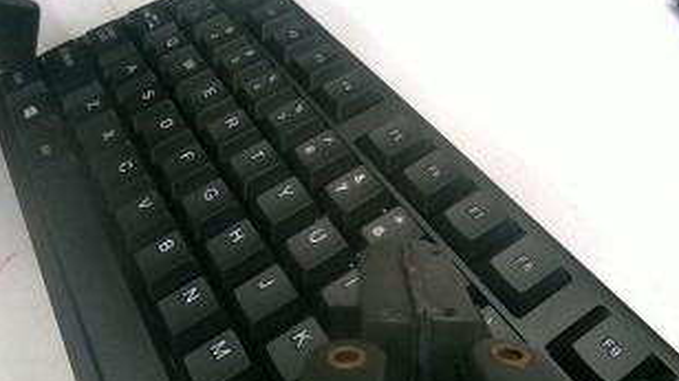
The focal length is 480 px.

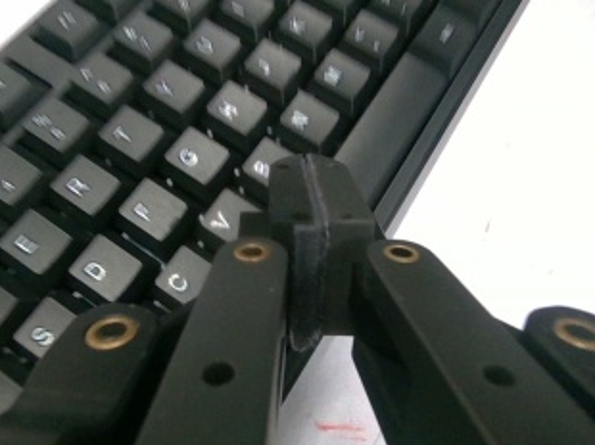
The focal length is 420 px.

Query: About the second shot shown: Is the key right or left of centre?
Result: left
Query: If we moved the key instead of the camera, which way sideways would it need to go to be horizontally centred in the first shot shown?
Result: right
